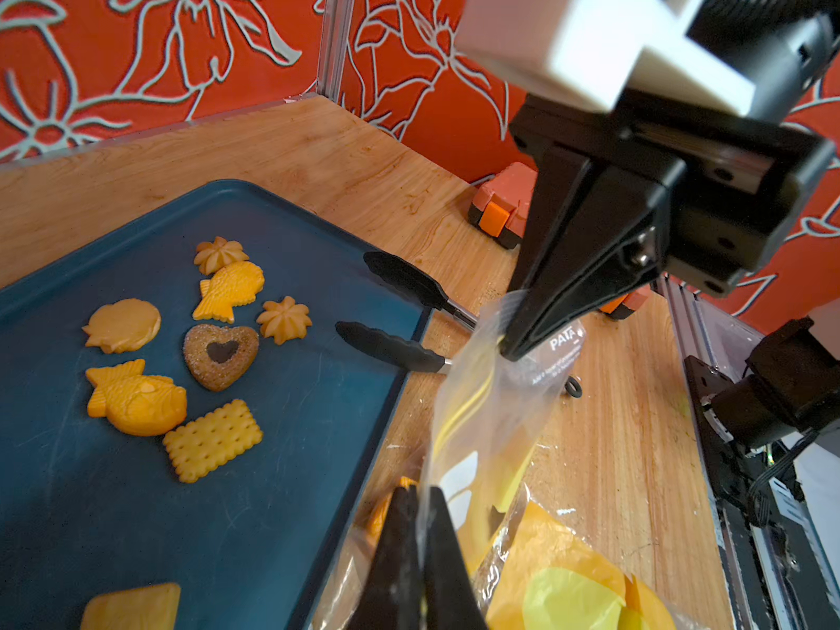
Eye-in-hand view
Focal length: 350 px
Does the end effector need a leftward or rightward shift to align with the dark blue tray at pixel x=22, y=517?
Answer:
Going by the photo, left.
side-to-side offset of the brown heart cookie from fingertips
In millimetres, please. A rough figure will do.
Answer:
My estimate is 146 millimetres to the left.
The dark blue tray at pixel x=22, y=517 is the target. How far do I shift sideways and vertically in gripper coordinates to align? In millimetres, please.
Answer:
It's 200 millimetres to the left and 81 millimetres down.
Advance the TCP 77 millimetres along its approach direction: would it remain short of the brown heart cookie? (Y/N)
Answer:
Y
